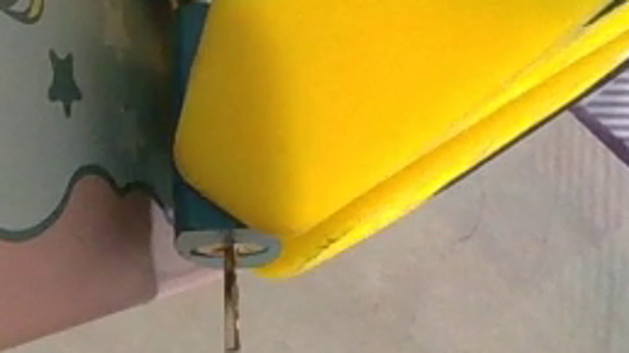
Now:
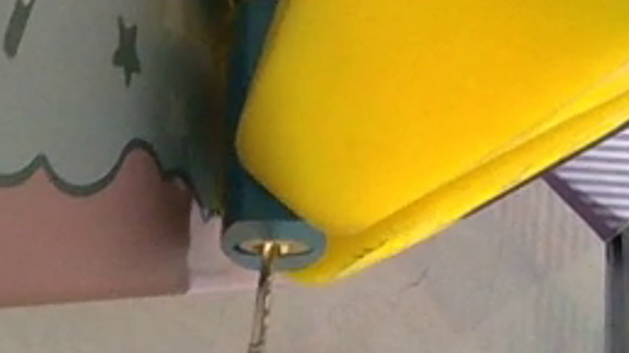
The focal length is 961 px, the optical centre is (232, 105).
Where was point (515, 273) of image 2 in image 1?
[569, 229]
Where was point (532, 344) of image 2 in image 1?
[587, 296]
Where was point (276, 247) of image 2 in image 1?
moved
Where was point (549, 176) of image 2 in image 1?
[605, 136]
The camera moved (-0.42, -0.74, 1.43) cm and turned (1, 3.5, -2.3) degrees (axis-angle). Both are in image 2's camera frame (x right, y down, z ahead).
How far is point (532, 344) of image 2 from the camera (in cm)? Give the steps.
Same point in image 1: (587, 296)
Lens distortion: small
With the camera's turn undone = (587, 296) rotated by (-1, -3.5, 2.3) degrees = (515, 322)
Parallax in y = 322 − 344 = -22 px
Pixels from centre = 322 − 105 = 217 px
Depth = (focal length × move down − pixels from centre × move ahead) / parallax = (961 × (-0.74) − 217 × 1.43) / (-22) = (-711.14 − 310.31) / (-22) = -1021.45 / (-22) = 46.4 cm
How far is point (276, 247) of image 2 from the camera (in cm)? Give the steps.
Same point in image 1: it moved, so can't triangulate
Estimated depth ≈ 9.8 cm
